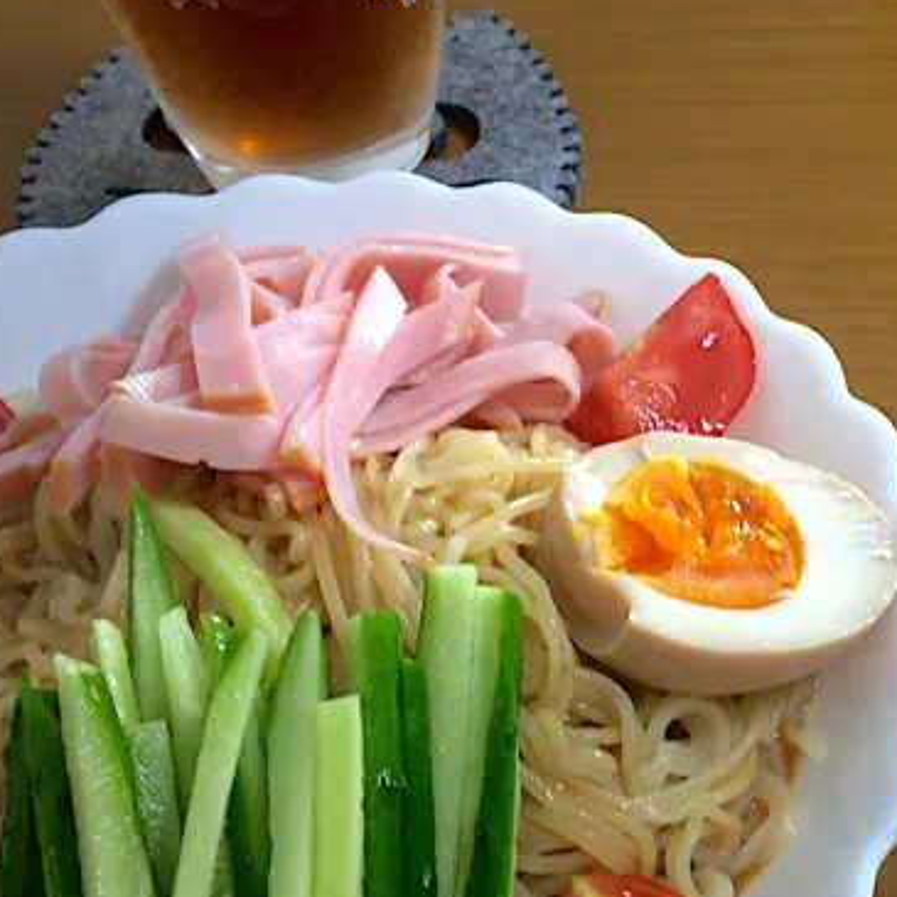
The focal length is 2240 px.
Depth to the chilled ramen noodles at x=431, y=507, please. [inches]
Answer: About 15.6 in.
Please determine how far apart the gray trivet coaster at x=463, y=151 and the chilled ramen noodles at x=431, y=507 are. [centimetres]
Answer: Close to 13.9 cm.
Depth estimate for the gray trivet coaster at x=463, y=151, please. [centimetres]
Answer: Close to 51.1 cm.
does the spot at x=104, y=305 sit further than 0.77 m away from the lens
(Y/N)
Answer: N
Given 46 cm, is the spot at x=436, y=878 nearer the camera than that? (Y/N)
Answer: Y
